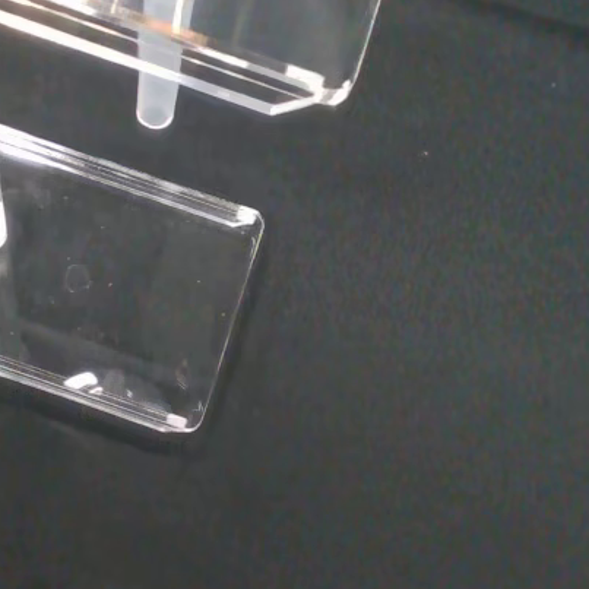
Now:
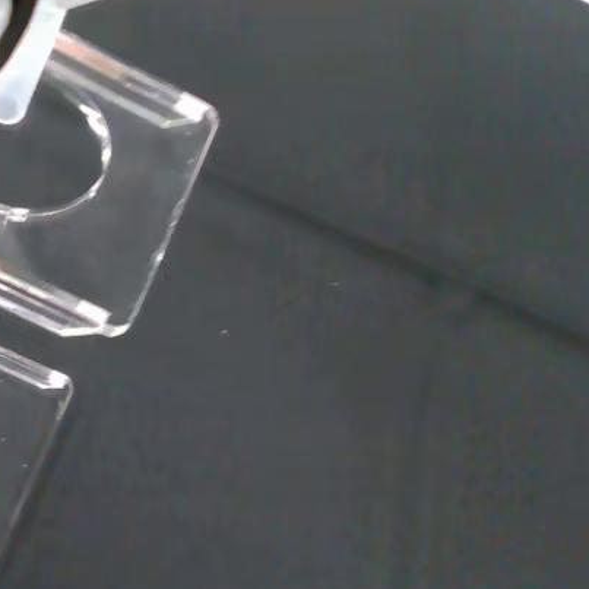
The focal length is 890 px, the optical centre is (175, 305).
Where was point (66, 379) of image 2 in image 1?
[256, 213]
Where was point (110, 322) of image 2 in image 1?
[326, 86]
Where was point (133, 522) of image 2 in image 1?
[345, 357]
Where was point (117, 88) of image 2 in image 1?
out of view
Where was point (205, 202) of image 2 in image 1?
[387, 4]
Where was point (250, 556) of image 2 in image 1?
[479, 383]
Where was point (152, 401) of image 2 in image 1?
[351, 229]
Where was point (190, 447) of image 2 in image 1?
[399, 275]
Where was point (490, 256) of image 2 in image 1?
out of view
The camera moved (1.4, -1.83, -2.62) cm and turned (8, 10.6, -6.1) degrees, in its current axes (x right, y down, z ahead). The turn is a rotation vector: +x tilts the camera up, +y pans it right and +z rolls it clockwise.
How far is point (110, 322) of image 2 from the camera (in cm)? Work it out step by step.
Match in image 1: (326, 86)
Lens distortion: small
Without the rotation = (326, 86) rotated by (-8, -10.6, 6.1) degrees = (173, 225)
Shift in y = 225 - 322 = -97 px
Pixels from centre = 225 - 305 = -80 px
Depth = (focal length · move down - pixels from centre · move ahead) / shift = (890 · (-1.83) - (-80) · (-2.62)) / (-97) = (-1628.7 - 209.6) / (-97) = -1838.3 / (-97) = 19.0 cm
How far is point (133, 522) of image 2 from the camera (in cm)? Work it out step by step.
Match in image 1: (345, 357)
Lens distortion: small
Without the rotation = (345, 357) rotated by (-8, -10.6, 6.1) degrees = (167, 491)
Shift in x = 167 - 133 = 34 px
Pixels from centre = 167 - 175 = -8 px
Depth = (focal length · move right - pixels from centre · move ahead) / shift = (890 · 1.4 - (-8) · (-2.62)) / 34 = (1246 - 20.96) / 34 = 1225.04 / 34 = 36.0 cm
